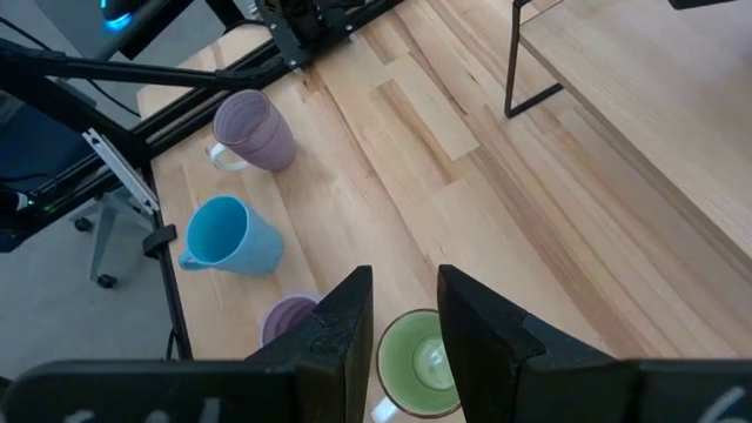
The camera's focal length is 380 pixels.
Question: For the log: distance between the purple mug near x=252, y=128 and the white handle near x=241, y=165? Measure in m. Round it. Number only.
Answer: 0.07

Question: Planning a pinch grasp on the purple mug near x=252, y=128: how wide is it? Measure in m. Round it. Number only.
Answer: 0.10

